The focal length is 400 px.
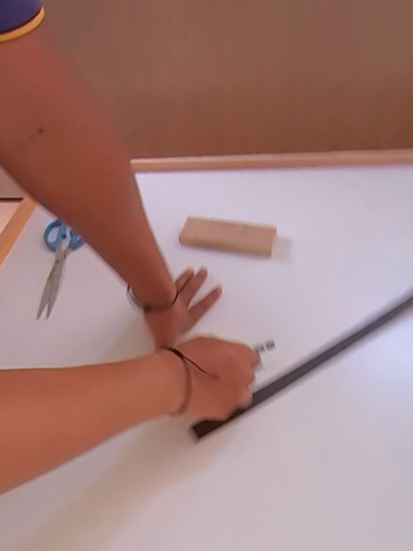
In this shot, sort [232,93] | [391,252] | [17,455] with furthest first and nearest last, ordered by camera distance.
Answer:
[232,93], [391,252], [17,455]

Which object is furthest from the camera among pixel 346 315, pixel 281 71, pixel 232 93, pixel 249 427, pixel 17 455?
pixel 232 93

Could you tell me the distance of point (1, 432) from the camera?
0.225 m

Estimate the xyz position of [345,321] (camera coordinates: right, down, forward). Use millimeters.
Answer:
(238, 78, 680)

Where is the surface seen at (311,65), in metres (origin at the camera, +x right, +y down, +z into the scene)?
(0.211, -0.423, 0.800)

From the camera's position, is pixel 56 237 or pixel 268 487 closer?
pixel 268 487

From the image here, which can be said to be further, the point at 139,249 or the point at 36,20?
the point at 139,249

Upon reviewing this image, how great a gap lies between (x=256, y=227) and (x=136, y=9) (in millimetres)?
695

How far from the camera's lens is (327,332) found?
71.6 centimetres

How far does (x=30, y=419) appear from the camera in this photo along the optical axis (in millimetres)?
243

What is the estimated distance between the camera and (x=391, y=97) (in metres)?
0.759

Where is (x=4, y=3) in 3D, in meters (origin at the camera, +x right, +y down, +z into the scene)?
(-0.118, -0.159, 0.232)

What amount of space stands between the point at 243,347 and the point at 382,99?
0.633m

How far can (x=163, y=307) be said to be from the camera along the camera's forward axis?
449mm

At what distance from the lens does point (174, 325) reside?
47.1 cm

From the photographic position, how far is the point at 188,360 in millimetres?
374

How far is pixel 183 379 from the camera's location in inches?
14.27

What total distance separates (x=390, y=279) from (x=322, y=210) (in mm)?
203

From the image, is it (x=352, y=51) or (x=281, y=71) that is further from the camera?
(x=281, y=71)

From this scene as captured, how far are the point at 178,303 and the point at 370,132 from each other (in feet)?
2.371

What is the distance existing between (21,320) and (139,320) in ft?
0.781

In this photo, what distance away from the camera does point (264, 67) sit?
88.7 centimetres

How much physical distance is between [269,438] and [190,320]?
207 millimetres
